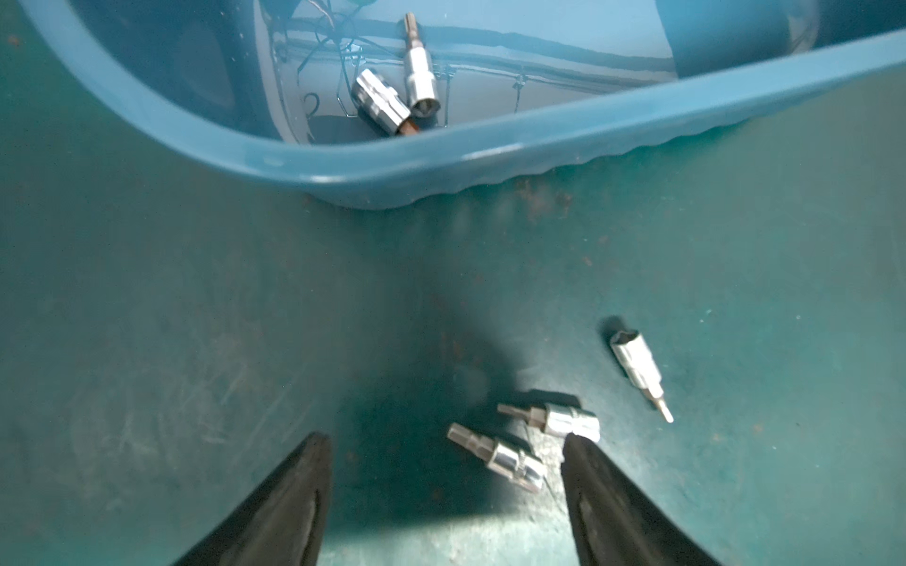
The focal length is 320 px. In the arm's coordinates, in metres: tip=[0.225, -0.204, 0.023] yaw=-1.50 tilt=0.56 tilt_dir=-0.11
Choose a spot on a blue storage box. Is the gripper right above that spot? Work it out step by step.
Blue storage box: at (567, 81)
Spot straight below the gripper: (444, 433)
Error right in the picture ≈ 0.048 m
Error up in the picture ≈ 0.122 m
Picture right, in the arm's axes = (cos(yaw), sin(yaw)) = (cos(-1.50), sin(-1.50)) = (0.071, -0.997)
Picture up, in the arm's axes = (-sin(yaw), cos(yaw)) = (0.997, 0.071)
Move = error right × picture right + error up × picture up = 0.048 × (0.071, -0.997) + 0.122 × (0.997, 0.071) = (0.125, -0.039) m
Target = tip + move = (0.225, -0.204) + (0.125, -0.039) = (0.350, -0.243) m
Length of the move = √(0.125² + (-0.039)²) = 0.131 m
Lined up (within 0.02 m)? 0.131 ≥ 0.02, so no
